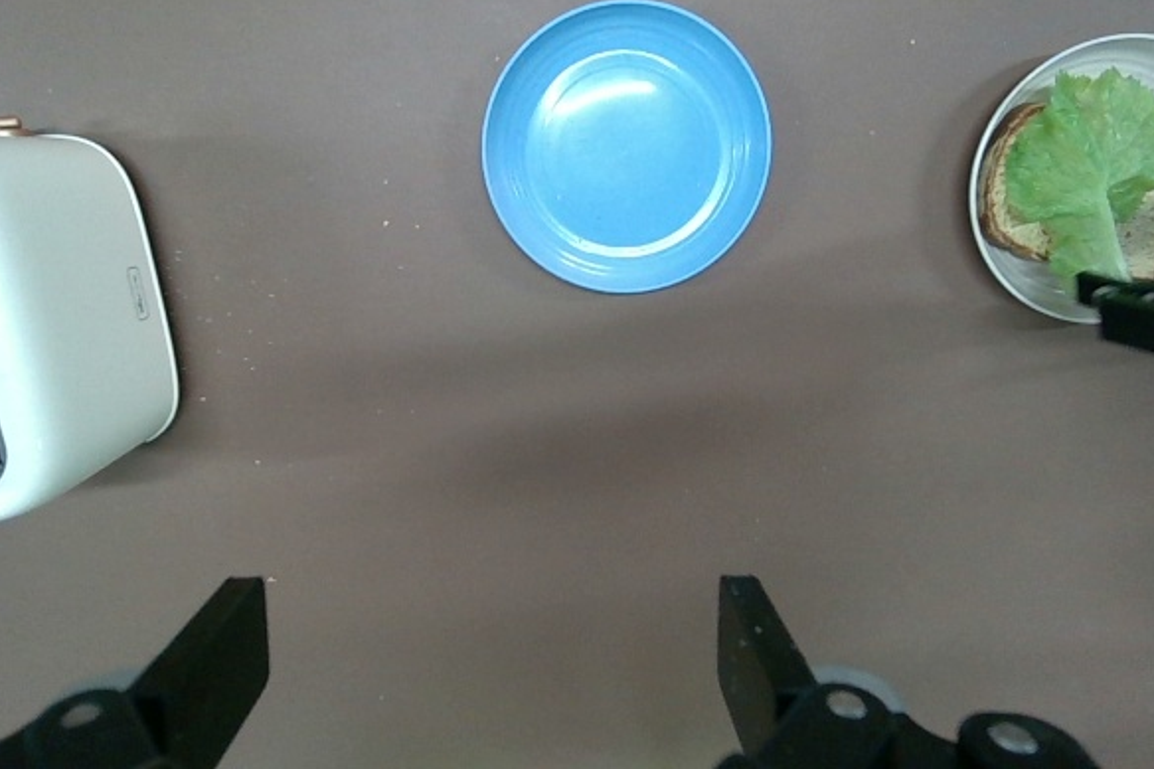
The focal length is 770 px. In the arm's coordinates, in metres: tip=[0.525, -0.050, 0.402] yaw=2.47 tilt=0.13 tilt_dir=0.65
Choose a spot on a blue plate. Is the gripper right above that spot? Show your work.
Blue plate: pixel (627, 117)
Going straight down, the gripper lands at: (546, 271)
Error right in the picture ≈ 0.059 m
Error up in the picture ≈ 0.109 m
Picture right, in the arm's axes = (cos(yaw), sin(yaw)) = (cos(2.47), sin(2.47)) = (-0.783, 0.622)
Picture up, in the arm's axes = (-sin(yaw), cos(yaw)) = (-0.622, -0.783)
Move = error right * picture right + error up * picture up = 0.059 * (-0.783, 0.622) + 0.109 * (-0.622, -0.783) = (-0.114, -0.049) m
Target = tip + move = (0.525, -0.050) + (-0.114, -0.049) = (0.411, -0.099) m
Length of the move = sqrt((-0.114)^2 + (-0.049)^2) = 0.124 m
Lined up (within 0.02 m)? 0.124 >= 0.02, so no
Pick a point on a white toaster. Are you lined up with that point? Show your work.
White toaster: pixel (38, 348)
Going straight down, the gripper lands at: (546, 271)
Error right in the picture ≈ -0.285 m
Error up in the picture ≈ -0.013 m
Picture right, in the arm's axes = (cos(yaw), sin(yaw)) = (cos(2.47), sin(2.47)) = (-0.783, 0.622)
Picture up, in the arm's axes = (-sin(yaw), cos(yaw)) = (-0.622, -0.783)
Move = error right * picture right + error up * picture up = -0.285 * (-0.783, 0.622) + (-0.013) * (-0.622, -0.783) = (0.231, -0.167) m
Target = tip + move = (0.525, -0.050) + (0.231, -0.167) = (0.756, -0.217) m
Length of the move = sqrt(0.231^2 + (-0.167)^2) = 0.285 m
Lined up (within 0.02 m)? 0.285 >= 0.02, so no
